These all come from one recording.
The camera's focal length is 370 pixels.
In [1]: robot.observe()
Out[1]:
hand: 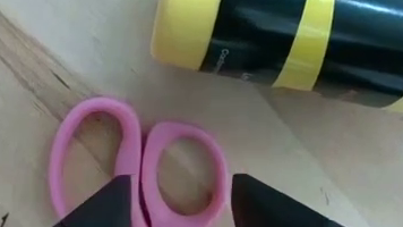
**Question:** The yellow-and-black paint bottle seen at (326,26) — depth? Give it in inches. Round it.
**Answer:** 4 inches

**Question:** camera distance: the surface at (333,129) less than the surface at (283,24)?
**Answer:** Nope

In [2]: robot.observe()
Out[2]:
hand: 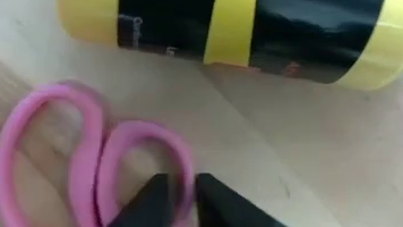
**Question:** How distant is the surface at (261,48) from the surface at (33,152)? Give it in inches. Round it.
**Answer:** 3 inches

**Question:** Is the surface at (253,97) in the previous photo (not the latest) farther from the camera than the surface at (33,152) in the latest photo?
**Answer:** Yep

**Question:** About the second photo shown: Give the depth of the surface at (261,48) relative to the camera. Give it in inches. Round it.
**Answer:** 3 inches

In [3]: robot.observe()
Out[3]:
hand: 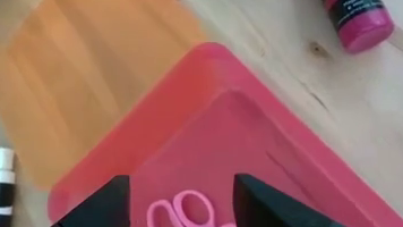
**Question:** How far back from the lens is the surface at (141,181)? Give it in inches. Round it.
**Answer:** 13 inches

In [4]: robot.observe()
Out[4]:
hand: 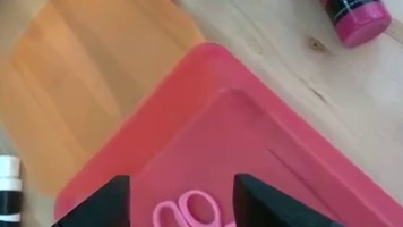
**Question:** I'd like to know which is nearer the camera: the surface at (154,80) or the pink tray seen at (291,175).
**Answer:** The pink tray seen at (291,175)

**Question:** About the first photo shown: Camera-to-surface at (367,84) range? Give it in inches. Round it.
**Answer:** 4 inches

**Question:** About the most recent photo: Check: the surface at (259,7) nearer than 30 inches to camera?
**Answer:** Yep

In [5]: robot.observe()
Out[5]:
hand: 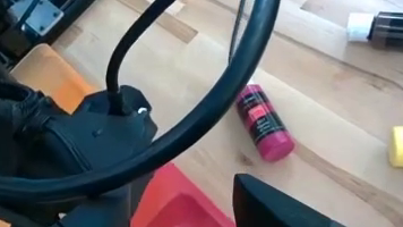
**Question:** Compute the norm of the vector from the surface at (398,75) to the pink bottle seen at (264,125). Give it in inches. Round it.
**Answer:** 5 inches

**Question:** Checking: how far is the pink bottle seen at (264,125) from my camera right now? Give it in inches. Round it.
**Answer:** 14 inches

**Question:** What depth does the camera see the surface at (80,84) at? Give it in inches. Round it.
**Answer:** 20 inches

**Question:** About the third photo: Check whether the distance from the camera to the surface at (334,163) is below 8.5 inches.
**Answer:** Nope

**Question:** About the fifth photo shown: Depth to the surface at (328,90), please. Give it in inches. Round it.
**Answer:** 15 inches

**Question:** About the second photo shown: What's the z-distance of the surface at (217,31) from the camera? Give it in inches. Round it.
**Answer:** 3 inches

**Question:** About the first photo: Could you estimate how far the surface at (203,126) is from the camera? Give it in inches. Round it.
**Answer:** 5 inches

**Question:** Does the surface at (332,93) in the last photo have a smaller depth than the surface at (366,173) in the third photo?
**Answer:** Nope

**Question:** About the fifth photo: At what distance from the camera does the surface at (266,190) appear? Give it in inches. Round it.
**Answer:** 4 inches

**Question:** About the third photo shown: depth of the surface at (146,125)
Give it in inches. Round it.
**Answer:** 11 inches

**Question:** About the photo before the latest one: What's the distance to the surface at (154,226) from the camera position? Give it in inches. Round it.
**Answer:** 12 inches

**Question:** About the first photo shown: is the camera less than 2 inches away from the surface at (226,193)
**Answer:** Nope

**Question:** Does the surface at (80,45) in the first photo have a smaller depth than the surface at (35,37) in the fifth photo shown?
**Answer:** Yep

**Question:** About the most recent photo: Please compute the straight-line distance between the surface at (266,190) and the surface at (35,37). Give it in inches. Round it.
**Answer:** 21 inches

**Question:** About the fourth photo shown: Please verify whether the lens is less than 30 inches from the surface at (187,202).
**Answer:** Yep

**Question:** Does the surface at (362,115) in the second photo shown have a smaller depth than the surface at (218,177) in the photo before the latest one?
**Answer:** Yep

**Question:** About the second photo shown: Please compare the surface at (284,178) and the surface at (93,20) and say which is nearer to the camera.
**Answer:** The surface at (93,20)

